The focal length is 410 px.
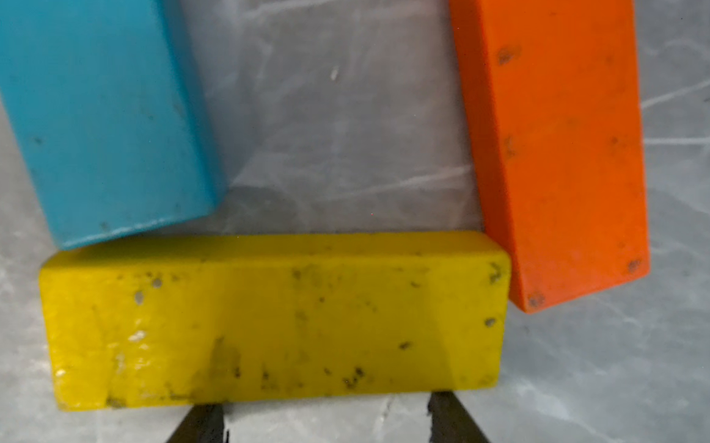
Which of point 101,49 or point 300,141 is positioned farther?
point 300,141

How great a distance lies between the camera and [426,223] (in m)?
0.10

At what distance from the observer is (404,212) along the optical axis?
9.6cm

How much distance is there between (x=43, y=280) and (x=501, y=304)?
89mm

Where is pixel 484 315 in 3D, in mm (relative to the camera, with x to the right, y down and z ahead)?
(26, 18, 89)

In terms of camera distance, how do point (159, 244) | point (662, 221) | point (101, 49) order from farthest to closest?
point (662, 221) → point (159, 244) → point (101, 49)

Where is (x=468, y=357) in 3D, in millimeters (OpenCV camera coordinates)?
(23, 26, 91)

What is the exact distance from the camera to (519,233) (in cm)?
8.5

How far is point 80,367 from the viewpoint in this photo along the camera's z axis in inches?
3.11

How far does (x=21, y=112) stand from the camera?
0.06 m

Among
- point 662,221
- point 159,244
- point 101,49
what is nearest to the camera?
point 101,49

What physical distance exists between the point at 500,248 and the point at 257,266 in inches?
1.98

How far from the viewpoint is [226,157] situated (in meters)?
0.09

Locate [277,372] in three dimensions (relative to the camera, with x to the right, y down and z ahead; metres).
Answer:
(-0.016, 0.028, 0.085)

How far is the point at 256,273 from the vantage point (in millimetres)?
78

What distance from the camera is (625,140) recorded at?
83 millimetres

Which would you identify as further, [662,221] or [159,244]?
[662,221]

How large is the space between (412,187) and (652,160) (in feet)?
0.19

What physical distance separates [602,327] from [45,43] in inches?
5.36

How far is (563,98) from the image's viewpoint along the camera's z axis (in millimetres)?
79

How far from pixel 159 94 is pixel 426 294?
0.06m

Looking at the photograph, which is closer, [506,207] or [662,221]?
[506,207]

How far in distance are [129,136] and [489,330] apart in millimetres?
78
